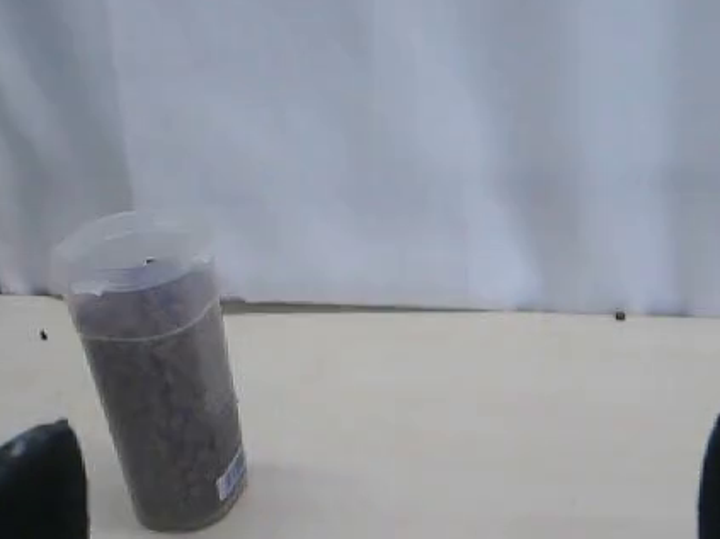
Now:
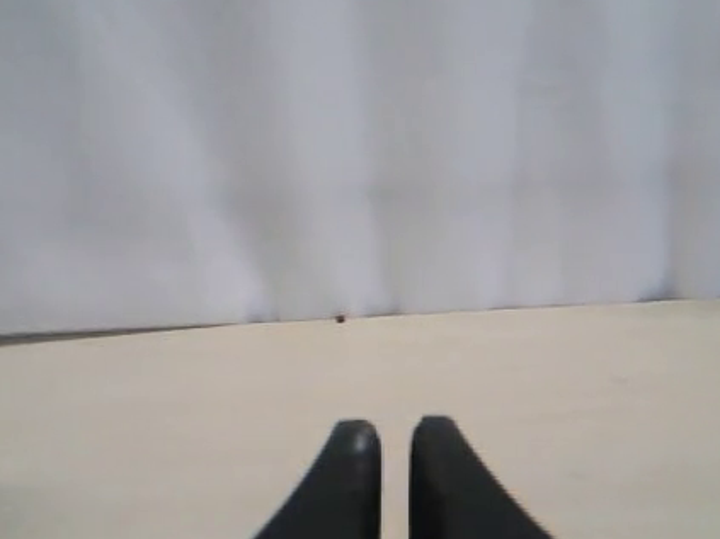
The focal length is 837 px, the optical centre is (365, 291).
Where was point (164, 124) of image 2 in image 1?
[452, 108]
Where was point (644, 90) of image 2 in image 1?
out of view
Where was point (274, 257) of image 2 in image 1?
[554, 247]
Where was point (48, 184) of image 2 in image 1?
[335, 165]
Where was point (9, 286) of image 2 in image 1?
[292, 260]
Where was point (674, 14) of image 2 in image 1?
out of view
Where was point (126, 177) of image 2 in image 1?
[410, 161]
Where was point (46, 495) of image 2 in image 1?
[326, 480]
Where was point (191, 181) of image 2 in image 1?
[474, 166]
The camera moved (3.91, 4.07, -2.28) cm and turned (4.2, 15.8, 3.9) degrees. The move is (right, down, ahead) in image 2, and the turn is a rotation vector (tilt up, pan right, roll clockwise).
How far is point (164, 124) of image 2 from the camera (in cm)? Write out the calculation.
Same point in image 1: (452, 108)
Lens distortion: small
Corrected for the turn = (452, 108) rotated by (-4.2, -15.8, -3.9) degrees = (209, 172)
Parallax in y = 172 − 124 = 48 px
Pixels from centre = 172 − 291 = -119 px
Depth = (focal length × move down − pixels from centre × move ahead) / parallax = (837 × 4.07 − (-119) × (-2.28)) / 48 = (3406.59 − 271.32) / 48 = 3135.27 / 48 = 65.3 cm
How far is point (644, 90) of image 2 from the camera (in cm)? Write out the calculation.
Same point in image 1: out of view, so can't triangulate
Depth ≈ 66.8 cm
